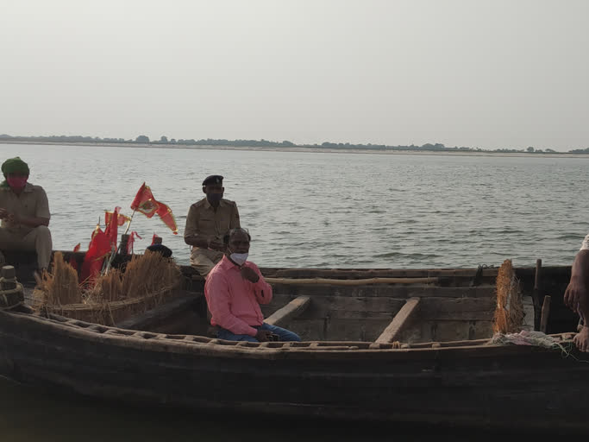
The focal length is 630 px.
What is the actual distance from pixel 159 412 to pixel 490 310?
331 centimetres

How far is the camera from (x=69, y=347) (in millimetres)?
5286

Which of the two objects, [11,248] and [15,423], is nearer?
[15,423]

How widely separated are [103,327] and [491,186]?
41794 millimetres

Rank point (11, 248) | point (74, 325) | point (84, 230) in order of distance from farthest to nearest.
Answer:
1. point (84, 230)
2. point (11, 248)
3. point (74, 325)

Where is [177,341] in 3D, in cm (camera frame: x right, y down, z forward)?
(-91, 94, 489)

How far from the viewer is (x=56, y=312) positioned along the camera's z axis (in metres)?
5.68

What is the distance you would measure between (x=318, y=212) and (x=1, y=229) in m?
19.2

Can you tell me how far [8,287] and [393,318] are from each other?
3564 mm

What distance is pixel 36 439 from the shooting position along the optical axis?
5.27m

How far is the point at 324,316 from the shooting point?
661 cm

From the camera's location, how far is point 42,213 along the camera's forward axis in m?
7.09

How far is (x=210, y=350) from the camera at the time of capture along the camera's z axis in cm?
476

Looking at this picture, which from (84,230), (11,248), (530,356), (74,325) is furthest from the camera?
(84,230)

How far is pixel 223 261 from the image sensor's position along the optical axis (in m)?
5.11

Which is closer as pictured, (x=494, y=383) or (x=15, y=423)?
(x=494, y=383)

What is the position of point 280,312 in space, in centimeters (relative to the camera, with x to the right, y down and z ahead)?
(-13, 87, 605)

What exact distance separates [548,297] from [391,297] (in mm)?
1738

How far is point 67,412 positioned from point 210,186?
271cm

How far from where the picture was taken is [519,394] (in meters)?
4.44

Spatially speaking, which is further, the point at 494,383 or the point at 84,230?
the point at 84,230

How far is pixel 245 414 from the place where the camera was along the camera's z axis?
4.97 meters

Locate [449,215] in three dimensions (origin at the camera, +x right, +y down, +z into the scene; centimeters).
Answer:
(618, -22, 2520)
